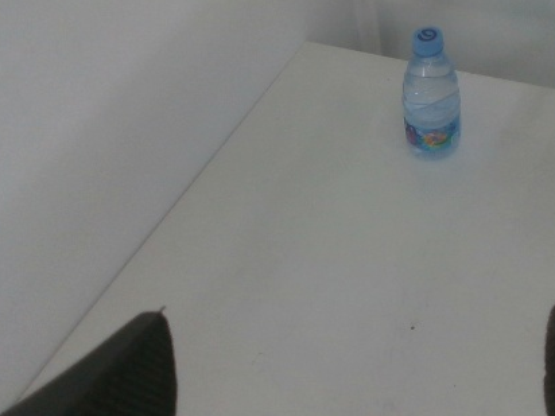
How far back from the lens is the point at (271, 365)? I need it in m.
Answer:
roughly 0.616 meters
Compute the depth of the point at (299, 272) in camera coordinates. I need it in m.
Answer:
roughly 0.673 meters
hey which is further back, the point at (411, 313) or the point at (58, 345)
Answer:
the point at (58, 345)
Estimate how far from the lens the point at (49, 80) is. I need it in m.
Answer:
roughly 0.584 meters
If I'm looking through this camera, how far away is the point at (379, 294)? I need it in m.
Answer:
roughly 0.628 meters
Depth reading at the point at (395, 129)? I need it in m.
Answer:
roughly 0.759 meters
